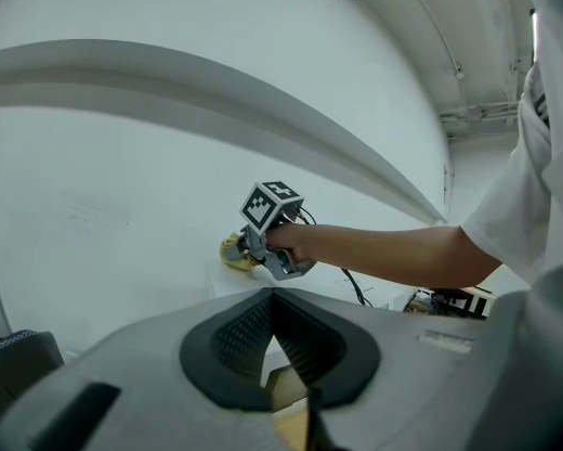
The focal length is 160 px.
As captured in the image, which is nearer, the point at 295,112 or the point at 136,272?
the point at 136,272

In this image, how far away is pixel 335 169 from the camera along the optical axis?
2.492 ft

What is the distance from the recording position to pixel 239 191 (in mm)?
535

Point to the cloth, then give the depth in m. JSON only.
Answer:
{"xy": [240, 263], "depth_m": 0.328}

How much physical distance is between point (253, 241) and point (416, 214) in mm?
1901

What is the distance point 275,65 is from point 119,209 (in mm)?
644

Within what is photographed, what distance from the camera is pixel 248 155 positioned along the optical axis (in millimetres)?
535

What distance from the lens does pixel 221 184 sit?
1.643 ft

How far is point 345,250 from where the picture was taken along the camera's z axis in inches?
8.85

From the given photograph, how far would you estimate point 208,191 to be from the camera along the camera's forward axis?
48.2cm

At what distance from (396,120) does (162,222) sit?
4.242 ft

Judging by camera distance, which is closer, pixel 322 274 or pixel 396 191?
pixel 322 274

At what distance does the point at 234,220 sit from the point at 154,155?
1.089 feet

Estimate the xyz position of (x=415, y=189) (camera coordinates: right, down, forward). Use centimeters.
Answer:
(100.7, -25.1, 103.2)

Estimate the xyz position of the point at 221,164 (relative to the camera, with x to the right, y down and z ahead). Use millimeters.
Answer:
(-197, -202, 493)

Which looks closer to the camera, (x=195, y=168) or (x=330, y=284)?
(x=330, y=284)

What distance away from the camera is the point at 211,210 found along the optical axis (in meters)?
0.49

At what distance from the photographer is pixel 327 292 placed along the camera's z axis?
0.34 metres
